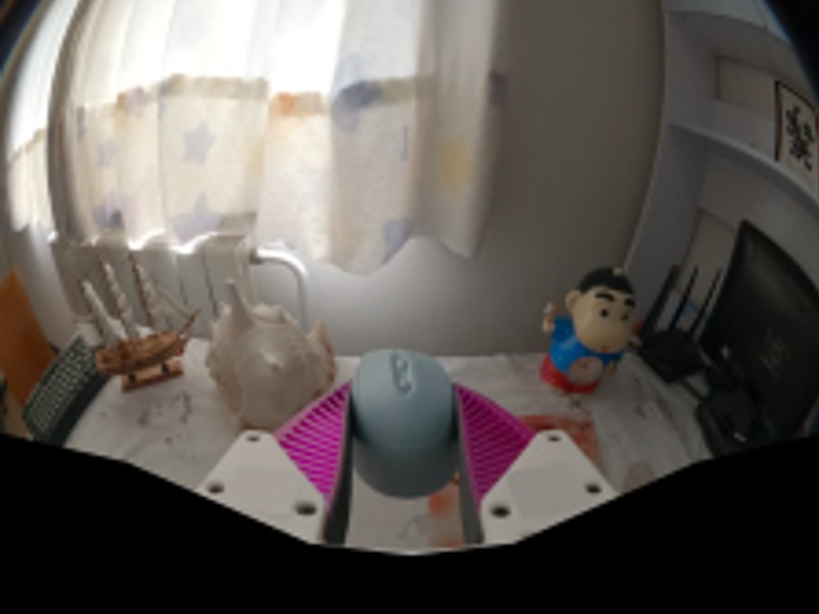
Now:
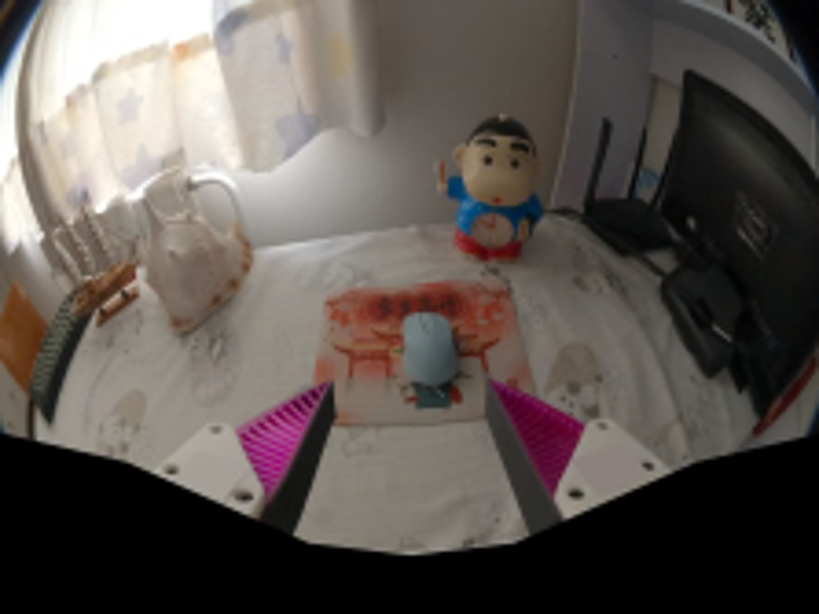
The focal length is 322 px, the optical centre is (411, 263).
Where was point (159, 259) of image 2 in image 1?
[245, 360]
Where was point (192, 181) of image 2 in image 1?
[257, 255]
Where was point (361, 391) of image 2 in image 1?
hidden
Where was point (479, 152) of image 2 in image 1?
[596, 304]
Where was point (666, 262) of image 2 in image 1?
[701, 386]
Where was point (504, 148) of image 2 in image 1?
[620, 304]
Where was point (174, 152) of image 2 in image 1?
[238, 214]
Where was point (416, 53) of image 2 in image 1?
[519, 177]
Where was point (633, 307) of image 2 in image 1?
[676, 427]
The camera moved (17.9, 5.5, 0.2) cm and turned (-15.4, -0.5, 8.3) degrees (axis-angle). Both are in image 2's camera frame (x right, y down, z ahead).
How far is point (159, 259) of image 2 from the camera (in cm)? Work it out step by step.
In image 1: (245, 360)
Lens distortion: too large to triangulate
Depth ≈ 34.6 cm
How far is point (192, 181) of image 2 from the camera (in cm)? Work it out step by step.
In image 1: (257, 255)
Lens distortion: too large to triangulate
Depth ≈ 58.8 cm
